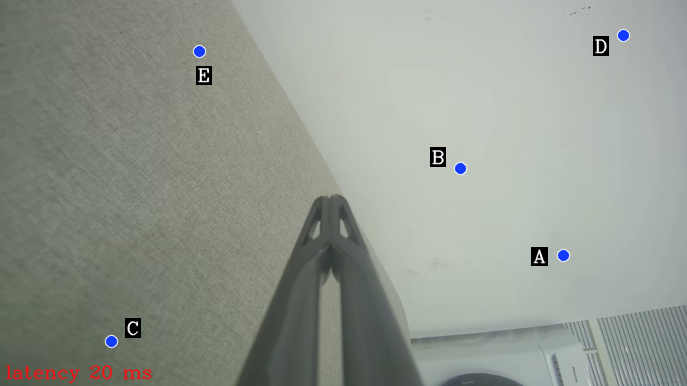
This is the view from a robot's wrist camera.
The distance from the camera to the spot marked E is 24 centimetres.
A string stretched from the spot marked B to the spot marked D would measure 40 centimetres.
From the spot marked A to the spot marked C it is 111 centimetres.
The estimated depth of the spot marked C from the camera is 12 centimetres.
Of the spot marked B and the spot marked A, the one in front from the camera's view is the spot marked B.
